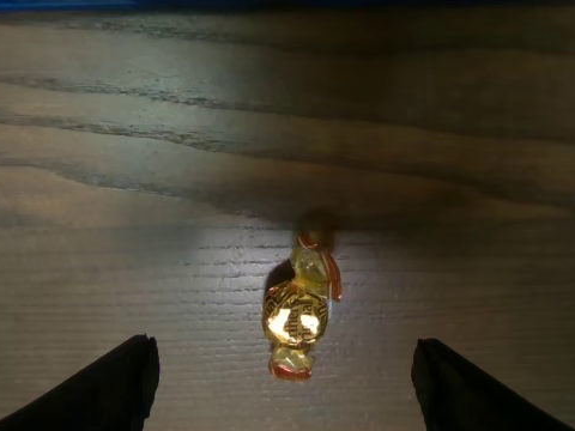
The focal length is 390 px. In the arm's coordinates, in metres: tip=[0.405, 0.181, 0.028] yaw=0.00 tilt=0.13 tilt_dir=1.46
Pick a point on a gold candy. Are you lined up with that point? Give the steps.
Gold candy: pixel (296, 301)
Spot straight below the gripper: (291, 279)
Offset right in the image: about 0.001 m
Offset up in the image: about -0.006 m
Image right, in the arm's axes = (cos(yaw), sin(yaw)) = (cos(0.00), sin(0.00)) = (1.000, 0.000)
Image up, in the arm's axes = (-sin(yaw), cos(yaw)) = (0.000, 1.000)
Move = offset right * image right + offset up * image up = 0.001 * (1.000, 0.000) + (-0.006) * (0.000, 1.000) = (0.001, -0.006) m
Target = tip + move = (0.405, 0.181) + (0.001, -0.006) = (0.406, 0.175) m
Length of the move = sqrt(0.001^2 + (-0.006)^2) = 0.006 m
Lined up (within 0.02 m)? 0.006 < 0.02, so yes
